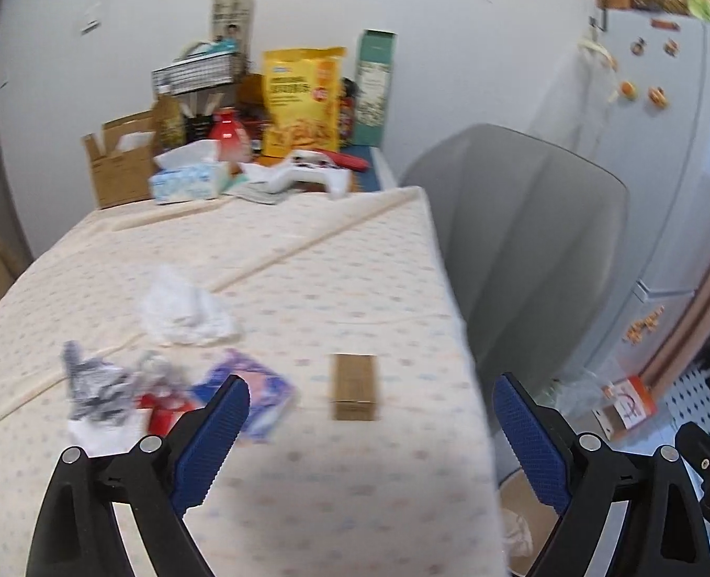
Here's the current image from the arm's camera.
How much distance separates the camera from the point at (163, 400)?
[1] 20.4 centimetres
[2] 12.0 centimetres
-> 1
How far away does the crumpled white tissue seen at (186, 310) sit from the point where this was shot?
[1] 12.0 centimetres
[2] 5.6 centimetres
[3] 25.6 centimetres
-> 3
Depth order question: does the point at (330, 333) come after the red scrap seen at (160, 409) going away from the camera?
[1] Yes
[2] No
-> 1
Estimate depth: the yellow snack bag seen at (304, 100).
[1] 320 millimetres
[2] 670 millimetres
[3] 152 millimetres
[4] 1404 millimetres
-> 2
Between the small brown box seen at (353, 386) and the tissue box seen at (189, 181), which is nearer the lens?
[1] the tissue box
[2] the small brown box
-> 2
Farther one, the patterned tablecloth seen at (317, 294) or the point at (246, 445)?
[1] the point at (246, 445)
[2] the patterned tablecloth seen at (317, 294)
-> 2
